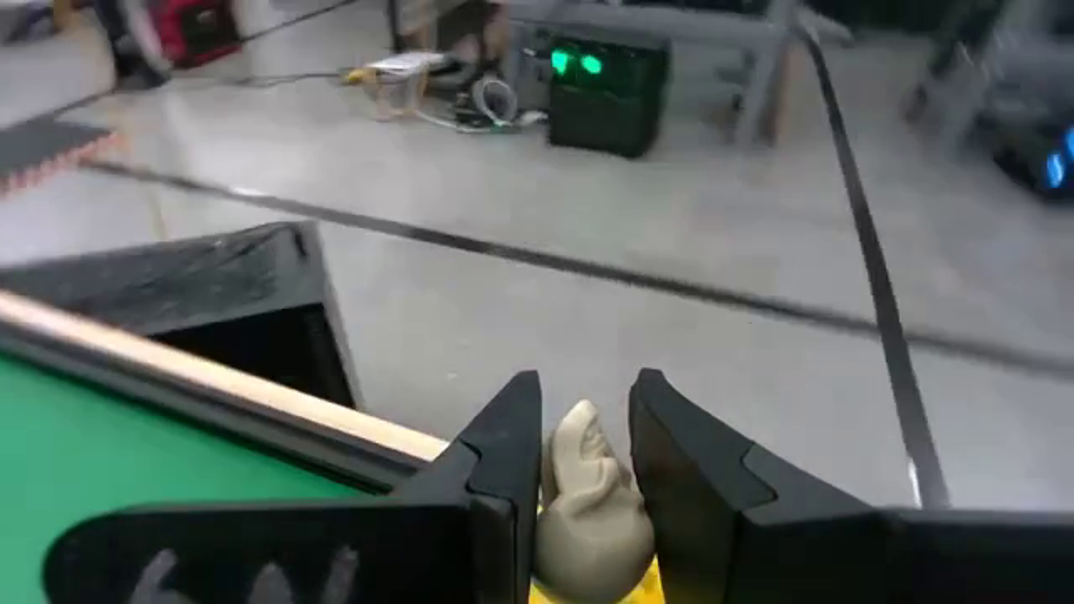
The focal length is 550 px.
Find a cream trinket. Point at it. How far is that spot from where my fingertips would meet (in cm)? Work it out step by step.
Where the fingertips would meet: pixel (592, 394), depth ≈ 10.9 cm
Cream trinket: pixel (584, 487), depth ≈ 9.0 cm
Ahead = object depth - fingertip depth = 9.0 - 10.9 = -1.9 cm
Right of the fingertips ≈ -0.3 cm
Down from the fingertips ≈ 1.2 cm
Distance = √(ahead² + right² + down²) = √((-1.9)² + (-0.3)² + 1.2²) = 2.3 cm
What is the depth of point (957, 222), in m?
2.666
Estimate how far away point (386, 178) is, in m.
2.464
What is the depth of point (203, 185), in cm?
228.0
